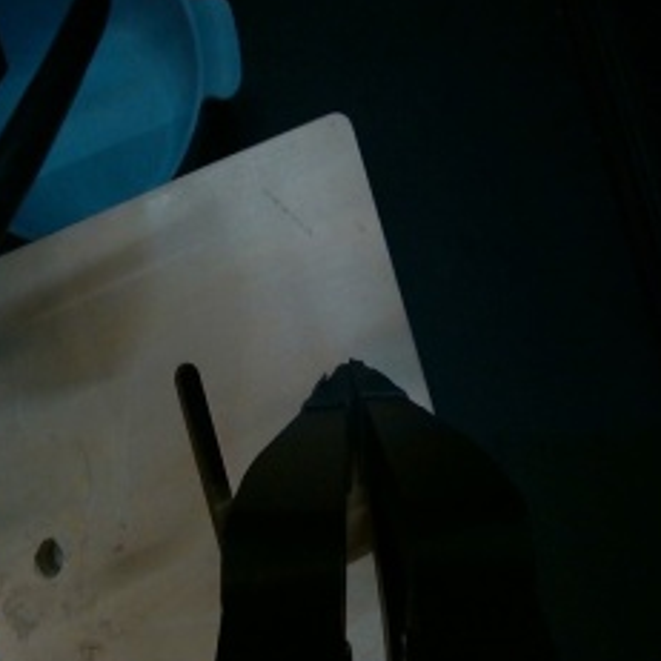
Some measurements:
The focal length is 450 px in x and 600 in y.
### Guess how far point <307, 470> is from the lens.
Approximately 86 millimetres.

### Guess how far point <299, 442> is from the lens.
Approximately 96 millimetres.

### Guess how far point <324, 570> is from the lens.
Approximately 71 millimetres.

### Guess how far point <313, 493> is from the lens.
Approximately 80 millimetres.

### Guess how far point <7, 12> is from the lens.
Approximately 262 millimetres.

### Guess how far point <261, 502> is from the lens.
Approximately 77 millimetres.

